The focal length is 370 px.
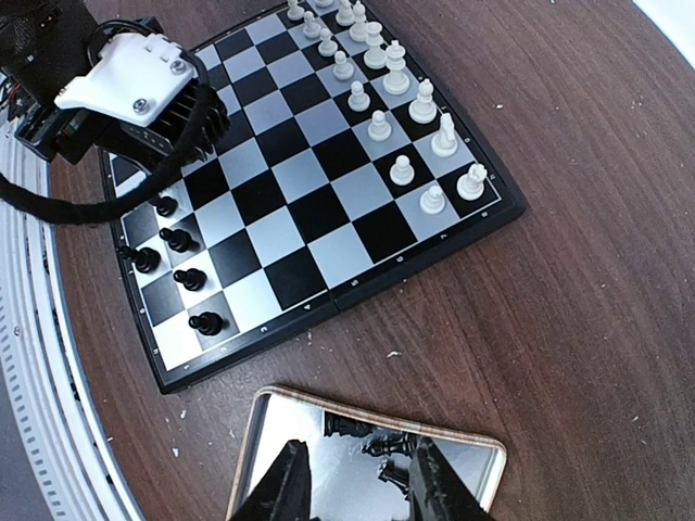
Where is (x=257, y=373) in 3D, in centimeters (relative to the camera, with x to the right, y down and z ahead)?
(-6.5, 7.9, 23.7)

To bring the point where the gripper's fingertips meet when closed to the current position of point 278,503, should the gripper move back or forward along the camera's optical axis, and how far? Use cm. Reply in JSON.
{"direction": "back", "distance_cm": 2.9}

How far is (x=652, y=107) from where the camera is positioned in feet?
0.822

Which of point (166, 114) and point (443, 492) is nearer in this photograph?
point (443, 492)

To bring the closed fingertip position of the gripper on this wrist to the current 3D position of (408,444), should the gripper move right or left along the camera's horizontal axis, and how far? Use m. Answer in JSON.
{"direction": "right", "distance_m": 0.032}

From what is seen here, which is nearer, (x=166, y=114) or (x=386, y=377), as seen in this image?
(x=166, y=114)

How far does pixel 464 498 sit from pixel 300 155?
9.09 inches

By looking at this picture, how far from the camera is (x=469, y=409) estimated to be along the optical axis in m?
0.219

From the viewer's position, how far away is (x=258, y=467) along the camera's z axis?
221 millimetres

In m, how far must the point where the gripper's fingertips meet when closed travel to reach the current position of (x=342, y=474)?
0.153

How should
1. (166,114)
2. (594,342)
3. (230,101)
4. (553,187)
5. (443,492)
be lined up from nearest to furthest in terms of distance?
(443,492), (166,114), (594,342), (553,187), (230,101)

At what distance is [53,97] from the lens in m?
0.134

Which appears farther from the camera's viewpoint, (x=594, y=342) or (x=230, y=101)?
(x=230, y=101)

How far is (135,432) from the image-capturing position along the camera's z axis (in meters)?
0.235

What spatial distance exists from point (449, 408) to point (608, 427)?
0.127 meters

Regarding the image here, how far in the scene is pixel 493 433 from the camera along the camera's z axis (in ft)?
0.700

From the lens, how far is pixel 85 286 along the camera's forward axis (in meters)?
0.265

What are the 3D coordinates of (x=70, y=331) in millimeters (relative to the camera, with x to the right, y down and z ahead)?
(-253, 66, 258)

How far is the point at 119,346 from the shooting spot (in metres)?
0.250

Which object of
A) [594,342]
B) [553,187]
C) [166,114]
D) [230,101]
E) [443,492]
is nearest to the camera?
[443,492]

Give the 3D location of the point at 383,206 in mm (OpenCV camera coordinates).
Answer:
(20, -33, 236)

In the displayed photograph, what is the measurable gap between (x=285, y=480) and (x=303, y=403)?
150mm

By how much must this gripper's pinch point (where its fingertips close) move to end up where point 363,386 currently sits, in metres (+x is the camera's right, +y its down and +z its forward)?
(0.005, 0.029, 0.137)

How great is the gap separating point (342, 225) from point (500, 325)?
0.123 meters

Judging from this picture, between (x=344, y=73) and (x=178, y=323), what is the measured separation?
21.9 centimetres

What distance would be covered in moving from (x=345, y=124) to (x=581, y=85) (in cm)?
21.8

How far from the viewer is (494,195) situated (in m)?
0.230
